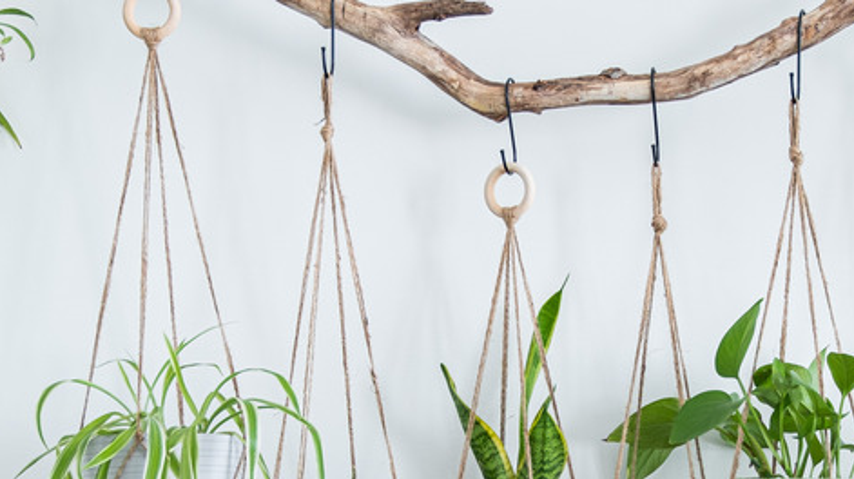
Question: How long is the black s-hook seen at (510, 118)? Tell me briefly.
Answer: close to 8 centimetres

